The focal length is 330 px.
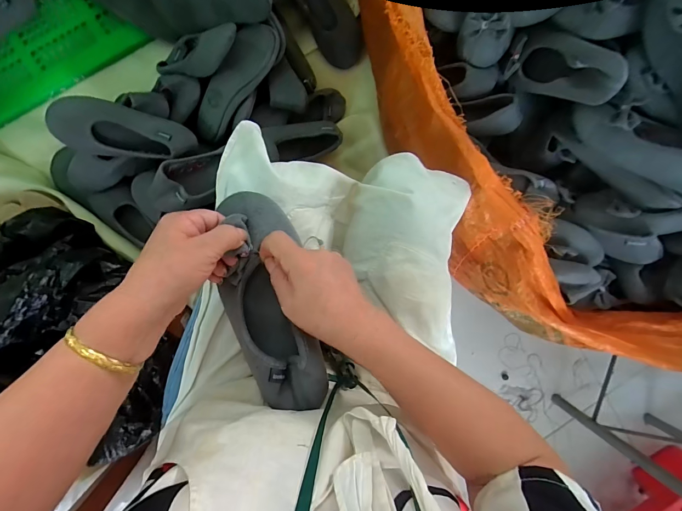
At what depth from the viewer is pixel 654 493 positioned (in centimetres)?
95.7

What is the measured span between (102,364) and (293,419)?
0.157 m

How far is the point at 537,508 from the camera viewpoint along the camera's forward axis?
0.773ft

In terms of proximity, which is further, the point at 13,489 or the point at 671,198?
the point at 671,198

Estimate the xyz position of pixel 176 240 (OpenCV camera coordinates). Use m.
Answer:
(-0.139, -0.012, 0.283)

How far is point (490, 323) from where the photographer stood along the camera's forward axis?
926 mm

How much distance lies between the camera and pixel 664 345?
60.6 cm

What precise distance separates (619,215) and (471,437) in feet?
1.778

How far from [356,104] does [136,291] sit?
69.0cm

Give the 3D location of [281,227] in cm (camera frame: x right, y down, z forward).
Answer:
(-6.3, -2.9, 35.4)

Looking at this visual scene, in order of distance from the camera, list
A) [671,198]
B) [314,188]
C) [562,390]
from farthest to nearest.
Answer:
[562,390], [671,198], [314,188]

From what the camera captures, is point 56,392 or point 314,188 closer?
point 56,392

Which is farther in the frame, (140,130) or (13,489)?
(140,130)

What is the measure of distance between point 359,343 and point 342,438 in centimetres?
7.8

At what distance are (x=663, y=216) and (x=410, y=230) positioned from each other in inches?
20.37

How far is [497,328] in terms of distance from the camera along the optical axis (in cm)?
92.4

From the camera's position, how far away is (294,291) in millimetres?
301

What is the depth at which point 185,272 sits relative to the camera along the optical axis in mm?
274

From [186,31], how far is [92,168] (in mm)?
327

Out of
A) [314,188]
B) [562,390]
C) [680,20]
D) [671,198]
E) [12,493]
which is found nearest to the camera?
[12,493]

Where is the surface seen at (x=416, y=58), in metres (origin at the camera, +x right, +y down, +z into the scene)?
(0.122, -0.317, 0.537)

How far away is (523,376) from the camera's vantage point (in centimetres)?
94.3

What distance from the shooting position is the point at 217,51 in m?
0.588
